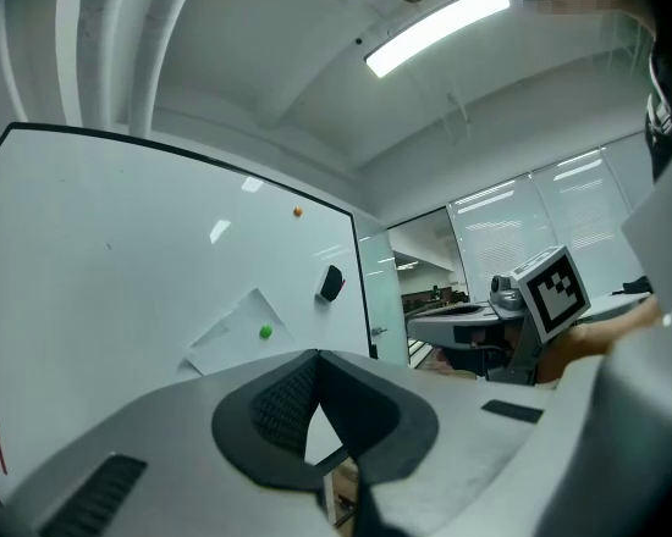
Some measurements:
**Question:** Estimate the distance that separates the sheet @ (237, 330) and the surface at (218, 181).
a: 8.5 centimeters
b: 78.1 centimeters
c: 17.8 centimeters
d: 37.3 centimeters
**Answer:** d

**Question:** Estimate the distance that separates the surface at (405, 169) and the surface at (161, 295).
a: 318.7 centimeters
b: 637.2 centimeters
c: 1274.2 centimeters
d: 159.4 centimeters
**Answer:** a

**Question:** Estimate the distance that separates the surface at (346, 248) and the surface at (277, 104).
a: 696.0 centimeters
b: 287.8 centimeters
c: 447.6 centimeters
d: 185.1 centimeters
**Answer:** d

**Question:** Estimate the distance that separates the surface at (345, 189) and the surface at (419, 280).
a: 264.0 centimeters
b: 179.0 centimeters
c: 121.4 centimeters
d: 389.4 centimeters
**Answer:** b

**Question:** closest to cam between the sheet @ (237, 330) and the surface at (345, 189)?
a: the surface at (345, 189)
b: the sheet @ (237, 330)
**Answer:** b

**Question:** If I'm looking through this camera, how far away is the surface at (405, 169)?
a: 261.0 centimeters
b: 172.5 centimeters
**Answer:** a

